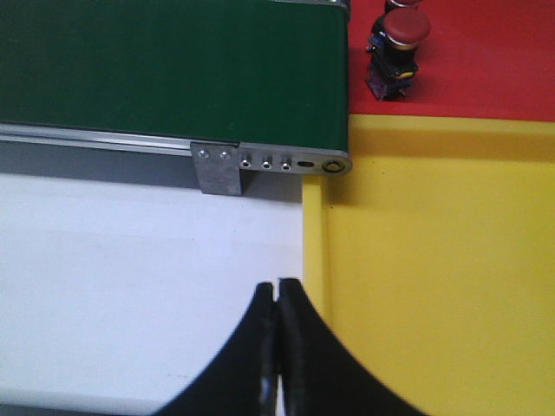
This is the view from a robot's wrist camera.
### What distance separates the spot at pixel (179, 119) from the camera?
about 30.4 cm

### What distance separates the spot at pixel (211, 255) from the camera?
about 33.1 cm

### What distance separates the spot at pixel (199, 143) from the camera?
about 29.7 cm

